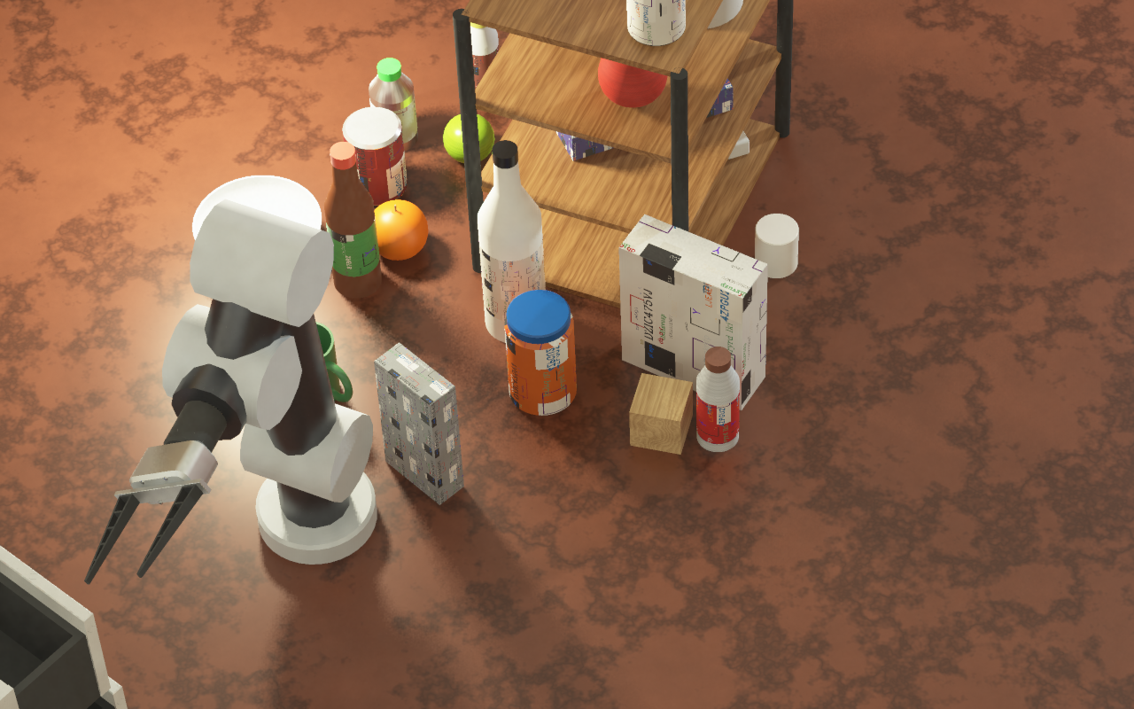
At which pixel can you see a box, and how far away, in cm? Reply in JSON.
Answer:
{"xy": [419, 423], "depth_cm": 379.6}

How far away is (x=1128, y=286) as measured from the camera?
407.4 cm

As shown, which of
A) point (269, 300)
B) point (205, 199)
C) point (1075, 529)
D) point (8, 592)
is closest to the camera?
point (8, 592)

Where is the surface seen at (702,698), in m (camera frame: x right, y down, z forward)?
(0.151, 0.383, 3.697)

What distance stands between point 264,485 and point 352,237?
0.342 m

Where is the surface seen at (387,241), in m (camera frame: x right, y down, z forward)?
(-0.221, -0.139, 4.093)

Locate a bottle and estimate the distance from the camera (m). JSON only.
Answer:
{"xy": [352, 227], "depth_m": 4.004}

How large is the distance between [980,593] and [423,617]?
63.4 cm

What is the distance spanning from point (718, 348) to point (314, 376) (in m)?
0.502

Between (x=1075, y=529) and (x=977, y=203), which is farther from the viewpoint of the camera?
(x=977, y=203)

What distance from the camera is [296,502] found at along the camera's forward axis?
12.452ft

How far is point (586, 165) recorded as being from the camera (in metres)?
4.029

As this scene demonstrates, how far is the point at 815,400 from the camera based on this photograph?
3.972 meters

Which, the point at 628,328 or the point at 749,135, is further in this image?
the point at 749,135

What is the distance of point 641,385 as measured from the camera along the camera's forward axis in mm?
3915

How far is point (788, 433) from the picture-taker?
3940 millimetres

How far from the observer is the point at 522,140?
4060mm

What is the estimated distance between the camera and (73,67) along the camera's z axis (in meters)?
4.382

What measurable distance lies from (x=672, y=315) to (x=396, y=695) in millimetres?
564
